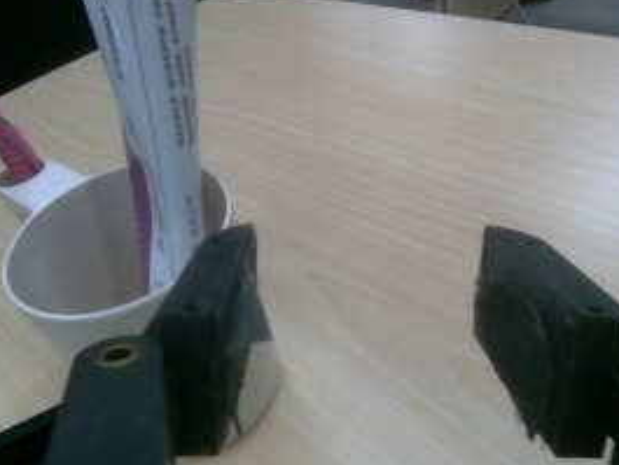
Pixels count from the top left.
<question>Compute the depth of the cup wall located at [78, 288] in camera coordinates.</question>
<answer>8 inches</answer>
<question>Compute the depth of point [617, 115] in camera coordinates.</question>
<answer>13 inches</answer>
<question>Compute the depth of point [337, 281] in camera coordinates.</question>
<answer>10 inches</answer>
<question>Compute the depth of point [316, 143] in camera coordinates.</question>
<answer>14 inches</answer>
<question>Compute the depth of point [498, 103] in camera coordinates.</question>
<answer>14 inches</answer>
